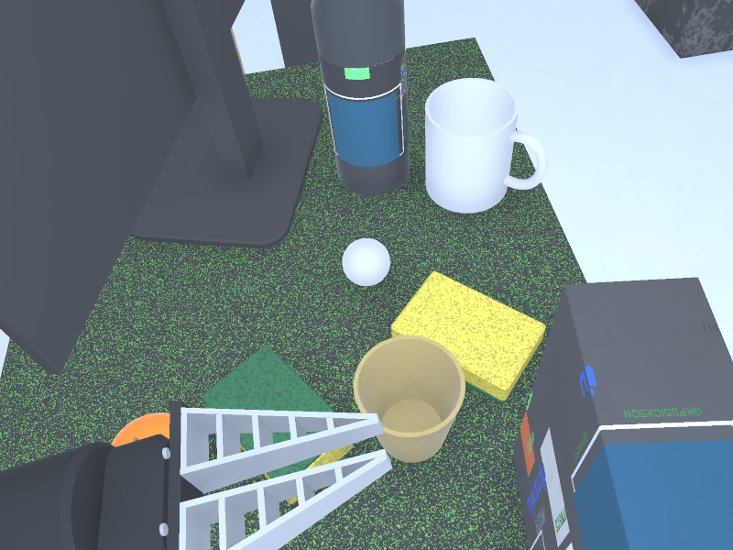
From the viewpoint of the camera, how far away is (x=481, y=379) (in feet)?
1.523

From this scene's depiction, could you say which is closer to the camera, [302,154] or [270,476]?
[270,476]

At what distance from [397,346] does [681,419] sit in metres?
0.220

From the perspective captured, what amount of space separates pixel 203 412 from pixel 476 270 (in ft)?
1.080

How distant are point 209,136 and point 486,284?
0.355 meters

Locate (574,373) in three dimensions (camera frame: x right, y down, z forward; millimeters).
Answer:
(93, 44, 272)

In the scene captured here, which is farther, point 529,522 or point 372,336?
point 372,336

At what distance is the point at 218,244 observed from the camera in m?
0.594

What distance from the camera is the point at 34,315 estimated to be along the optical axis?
0.367 metres

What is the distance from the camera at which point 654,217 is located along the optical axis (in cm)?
137.4

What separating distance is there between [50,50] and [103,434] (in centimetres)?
29.1

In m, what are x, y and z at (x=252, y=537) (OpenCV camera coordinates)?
(-0.046, 0.105, 0.244)

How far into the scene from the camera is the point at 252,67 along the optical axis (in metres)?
1.847

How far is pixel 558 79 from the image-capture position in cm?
169.4

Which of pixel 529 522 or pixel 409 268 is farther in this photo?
pixel 409 268

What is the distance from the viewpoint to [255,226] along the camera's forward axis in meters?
0.596

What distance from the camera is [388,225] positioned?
1.957 ft
